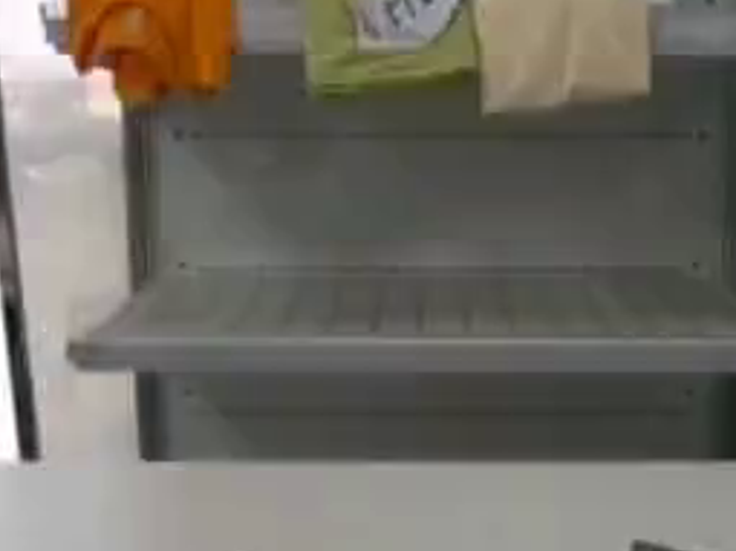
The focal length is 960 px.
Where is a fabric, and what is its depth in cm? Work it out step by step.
Position in the image: (561, 10)
Edges: (479, 41), (649, 24)
Apparent size = sqrt((649 - 479)**2 + (41 - 24)**2) = 171 px
Actual size ~ 18.6 cm
Depth = focal length * actual size / apparent size = 960 * 18.6 / 171 = 104.4 cm
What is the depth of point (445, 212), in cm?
146.4
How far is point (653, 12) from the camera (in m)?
1.047
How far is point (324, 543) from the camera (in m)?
0.495
